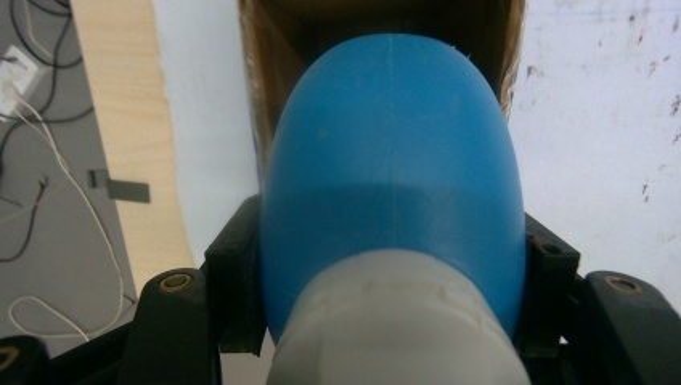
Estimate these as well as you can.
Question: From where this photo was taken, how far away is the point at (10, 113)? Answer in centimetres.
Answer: around 114.2 cm

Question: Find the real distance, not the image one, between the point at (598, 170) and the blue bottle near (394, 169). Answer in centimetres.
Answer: around 29.3 cm

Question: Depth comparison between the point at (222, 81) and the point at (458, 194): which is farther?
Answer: the point at (222, 81)

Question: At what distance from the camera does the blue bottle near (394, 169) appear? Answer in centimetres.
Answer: around 6.9 cm

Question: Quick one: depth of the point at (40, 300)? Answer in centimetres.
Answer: around 137.8 cm

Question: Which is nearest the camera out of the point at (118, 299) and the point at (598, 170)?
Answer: the point at (598, 170)

